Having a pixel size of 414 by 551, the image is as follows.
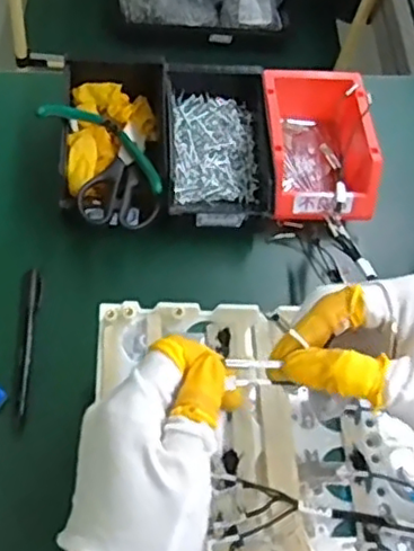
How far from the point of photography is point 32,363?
615 millimetres

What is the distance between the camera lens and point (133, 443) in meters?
0.326

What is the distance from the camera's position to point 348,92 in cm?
73.5

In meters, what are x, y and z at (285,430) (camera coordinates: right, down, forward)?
(0.050, 0.099, 0.467)

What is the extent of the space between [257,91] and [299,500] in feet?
1.445

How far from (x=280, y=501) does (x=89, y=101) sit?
18.10 inches

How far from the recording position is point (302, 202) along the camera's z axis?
701mm

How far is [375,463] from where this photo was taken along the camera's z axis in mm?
473

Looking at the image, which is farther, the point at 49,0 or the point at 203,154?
the point at 49,0

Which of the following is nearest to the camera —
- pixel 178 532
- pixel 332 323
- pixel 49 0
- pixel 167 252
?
pixel 178 532

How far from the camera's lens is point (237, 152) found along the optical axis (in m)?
0.727

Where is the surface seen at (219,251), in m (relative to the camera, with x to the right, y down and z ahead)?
(0.012, -0.025, 0.706)

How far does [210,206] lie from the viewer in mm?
698

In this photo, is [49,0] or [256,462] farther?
[49,0]

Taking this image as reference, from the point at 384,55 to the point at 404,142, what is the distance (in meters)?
0.734

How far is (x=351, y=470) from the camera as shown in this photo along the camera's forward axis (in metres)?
0.463

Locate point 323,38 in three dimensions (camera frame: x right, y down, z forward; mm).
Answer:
(317, -647, 1846)

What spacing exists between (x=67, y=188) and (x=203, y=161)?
0.149 meters

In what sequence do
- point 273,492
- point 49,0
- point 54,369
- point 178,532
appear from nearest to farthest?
point 178,532
point 273,492
point 54,369
point 49,0

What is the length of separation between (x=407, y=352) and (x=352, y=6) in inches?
68.66

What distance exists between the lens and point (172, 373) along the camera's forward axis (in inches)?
13.69

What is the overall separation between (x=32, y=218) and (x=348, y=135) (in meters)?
0.354
